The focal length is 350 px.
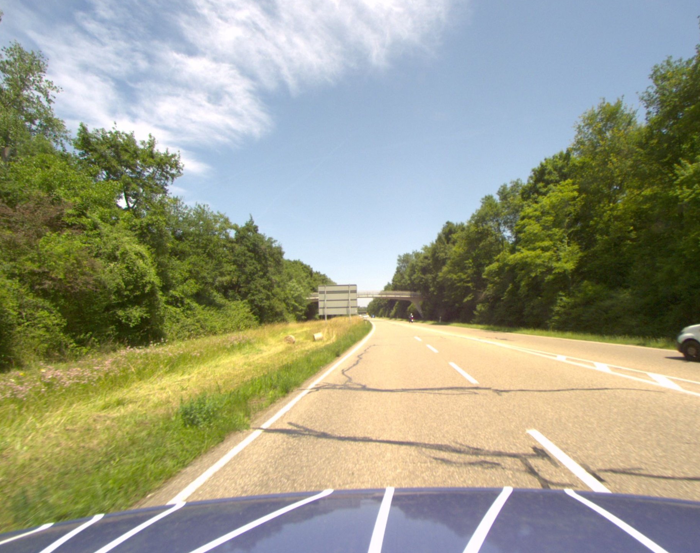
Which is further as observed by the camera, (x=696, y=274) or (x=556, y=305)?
(x=556, y=305)

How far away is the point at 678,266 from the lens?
48.5ft

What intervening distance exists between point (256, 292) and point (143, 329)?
21616 millimetres

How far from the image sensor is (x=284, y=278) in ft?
185

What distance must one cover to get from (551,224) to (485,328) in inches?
414

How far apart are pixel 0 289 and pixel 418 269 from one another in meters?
72.1

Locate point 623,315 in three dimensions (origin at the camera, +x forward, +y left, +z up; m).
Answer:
(19.96, -17.41, -2.38)

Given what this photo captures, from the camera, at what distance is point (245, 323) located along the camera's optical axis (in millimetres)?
41610

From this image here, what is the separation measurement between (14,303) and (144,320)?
7826 mm

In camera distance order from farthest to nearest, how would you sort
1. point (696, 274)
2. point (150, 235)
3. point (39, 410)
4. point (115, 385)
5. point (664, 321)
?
point (150, 235) > point (664, 321) > point (696, 274) > point (115, 385) > point (39, 410)

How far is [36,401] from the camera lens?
21.6ft

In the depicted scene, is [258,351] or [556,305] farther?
[556,305]

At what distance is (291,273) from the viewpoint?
227ft

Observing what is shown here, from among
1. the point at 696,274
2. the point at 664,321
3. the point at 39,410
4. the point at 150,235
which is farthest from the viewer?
the point at 150,235

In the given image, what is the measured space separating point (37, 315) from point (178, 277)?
51.5 ft

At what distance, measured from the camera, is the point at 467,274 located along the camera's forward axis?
41655 mm

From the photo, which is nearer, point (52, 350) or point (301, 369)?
point (301, 369)

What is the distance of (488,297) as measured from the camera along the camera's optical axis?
42500 mm

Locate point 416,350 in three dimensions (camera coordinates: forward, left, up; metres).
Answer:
(14.29, -2.93, -3.16)

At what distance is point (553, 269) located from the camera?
99.4 ft

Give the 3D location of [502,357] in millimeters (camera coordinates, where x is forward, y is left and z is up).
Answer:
(11455, -5420, -2819)

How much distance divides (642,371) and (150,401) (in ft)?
38.0

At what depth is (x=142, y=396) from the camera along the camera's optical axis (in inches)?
306
